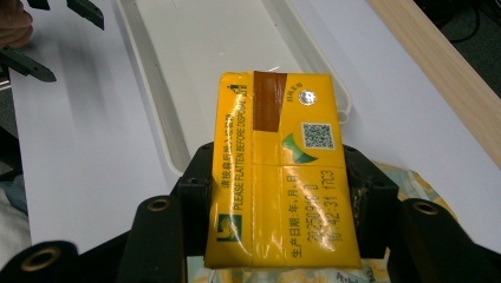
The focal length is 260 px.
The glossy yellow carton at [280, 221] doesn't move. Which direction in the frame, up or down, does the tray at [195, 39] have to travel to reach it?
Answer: down
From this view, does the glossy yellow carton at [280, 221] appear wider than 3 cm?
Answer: yes
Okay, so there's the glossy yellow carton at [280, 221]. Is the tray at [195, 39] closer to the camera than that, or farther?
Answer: farther
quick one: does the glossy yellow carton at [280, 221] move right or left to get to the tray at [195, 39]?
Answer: left
